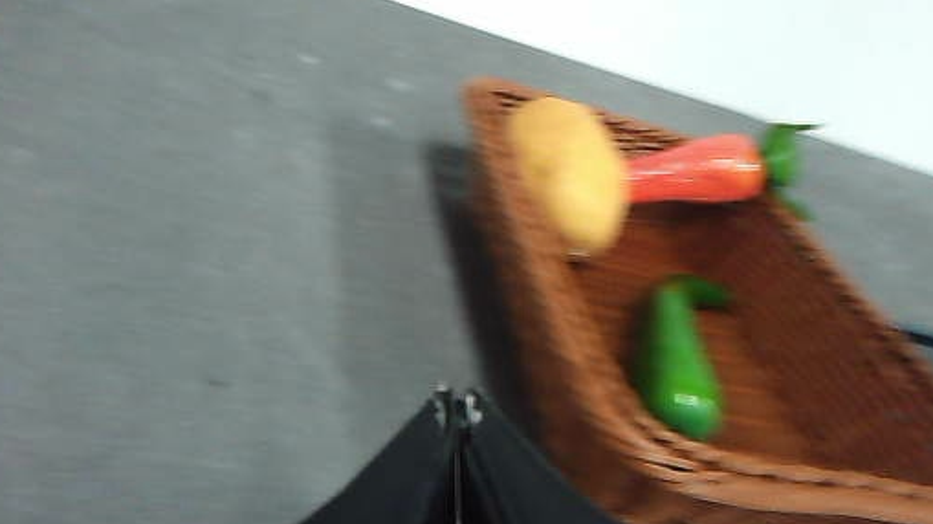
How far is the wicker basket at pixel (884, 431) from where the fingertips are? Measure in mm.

296 mm.

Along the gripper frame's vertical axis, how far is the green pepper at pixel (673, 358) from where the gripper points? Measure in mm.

Down 90 mm.

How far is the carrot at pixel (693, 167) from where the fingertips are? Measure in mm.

369 mm.

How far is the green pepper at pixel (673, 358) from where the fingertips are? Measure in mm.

227 mm.

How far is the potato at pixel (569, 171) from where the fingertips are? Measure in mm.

276 mm.

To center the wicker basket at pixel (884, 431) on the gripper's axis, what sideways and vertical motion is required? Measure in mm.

Right 183 mm, then down 128 mm.

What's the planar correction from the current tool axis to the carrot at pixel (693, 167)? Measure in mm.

Right 133 mm, then down 50 mm.

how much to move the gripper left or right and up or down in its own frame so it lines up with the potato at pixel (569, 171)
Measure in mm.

Right 53 mm, then down 32 mm.

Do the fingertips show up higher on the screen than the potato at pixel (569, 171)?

No.

